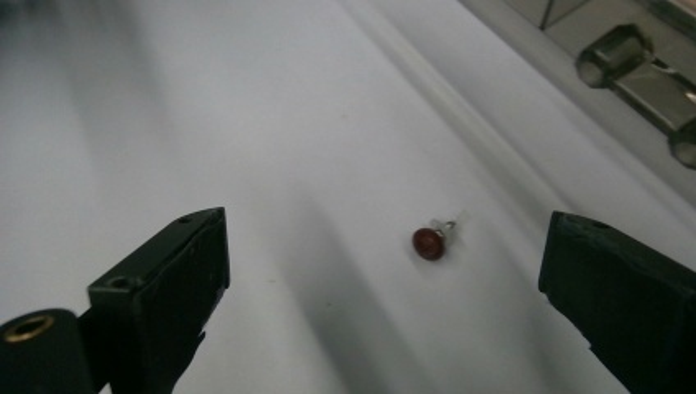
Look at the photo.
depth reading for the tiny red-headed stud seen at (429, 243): 11.1 centimeters.
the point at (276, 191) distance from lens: 14.1 centimeters.
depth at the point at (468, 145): 13.0 centimeters.
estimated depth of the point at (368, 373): 11.1 centimeters.
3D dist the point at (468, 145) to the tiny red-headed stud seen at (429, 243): 4.3 centimeters.
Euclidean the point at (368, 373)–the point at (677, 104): 10.3 centimeters.
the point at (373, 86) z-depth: 14.9 centimeters.
